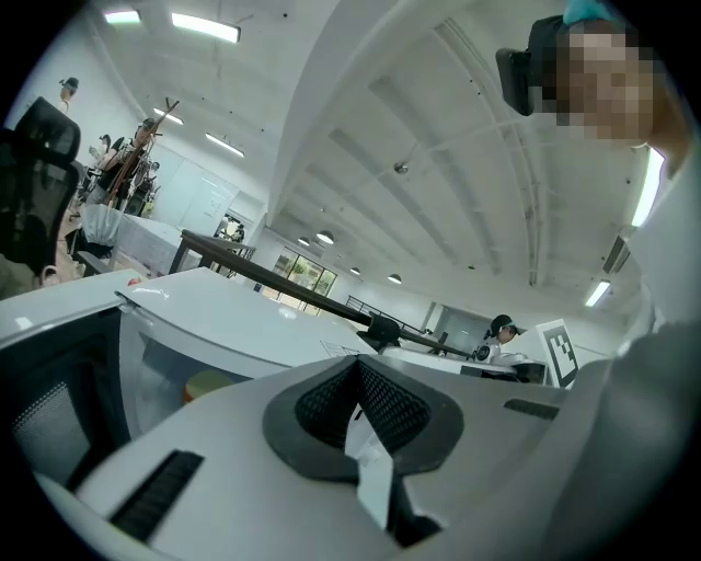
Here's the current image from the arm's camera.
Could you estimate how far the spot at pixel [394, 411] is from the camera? Approximately 2.8 in
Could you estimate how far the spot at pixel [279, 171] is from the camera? Approximately 74.2 in
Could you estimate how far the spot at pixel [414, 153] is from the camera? Approximately 83.2 in
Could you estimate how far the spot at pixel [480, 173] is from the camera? Approximately 73.6 in
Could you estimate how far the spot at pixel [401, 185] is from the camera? Approximately 112.8 in
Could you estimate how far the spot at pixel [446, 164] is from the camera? Approximately 81.1 in
